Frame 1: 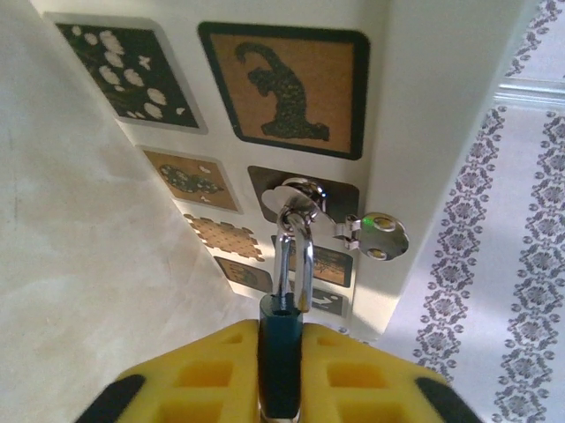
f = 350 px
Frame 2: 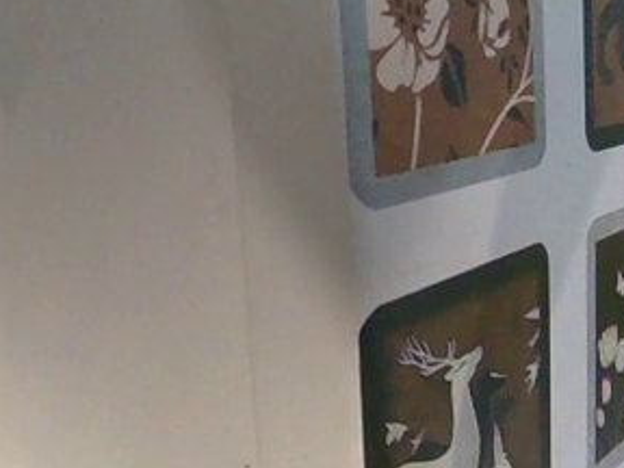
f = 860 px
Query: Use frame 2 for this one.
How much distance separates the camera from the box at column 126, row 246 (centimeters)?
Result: 10.0 cm
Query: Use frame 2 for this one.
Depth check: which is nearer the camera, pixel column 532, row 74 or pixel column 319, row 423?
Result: Pixel column 319, row 423
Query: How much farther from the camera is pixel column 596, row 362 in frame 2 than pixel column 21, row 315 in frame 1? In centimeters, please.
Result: 4.9 cm
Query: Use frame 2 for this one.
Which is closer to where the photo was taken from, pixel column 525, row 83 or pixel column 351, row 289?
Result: Pixel column 351, row 289
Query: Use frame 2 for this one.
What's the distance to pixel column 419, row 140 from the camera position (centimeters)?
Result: 8.8 cm
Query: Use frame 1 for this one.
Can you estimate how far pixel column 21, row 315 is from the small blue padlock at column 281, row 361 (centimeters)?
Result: 6.1 cm
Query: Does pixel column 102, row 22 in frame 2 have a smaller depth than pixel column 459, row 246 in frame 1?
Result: Yes
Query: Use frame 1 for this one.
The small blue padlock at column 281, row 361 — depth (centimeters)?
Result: 8.0 cm
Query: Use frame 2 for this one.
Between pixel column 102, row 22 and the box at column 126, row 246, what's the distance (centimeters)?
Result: 2.6 cm
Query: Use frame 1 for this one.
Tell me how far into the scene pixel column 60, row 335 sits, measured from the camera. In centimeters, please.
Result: 9.1 cm
